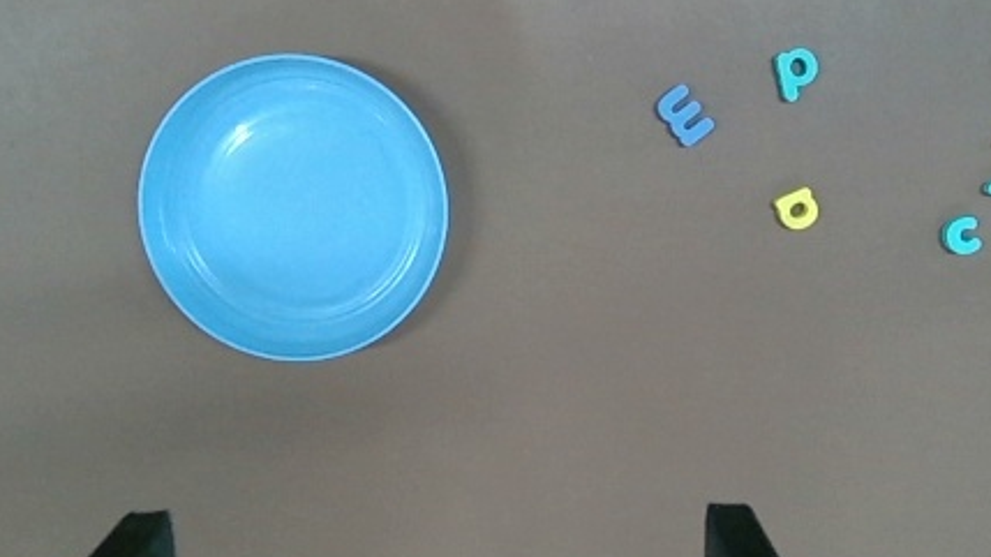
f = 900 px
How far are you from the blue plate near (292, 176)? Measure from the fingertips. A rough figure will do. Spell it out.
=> Forty-five centimetres.
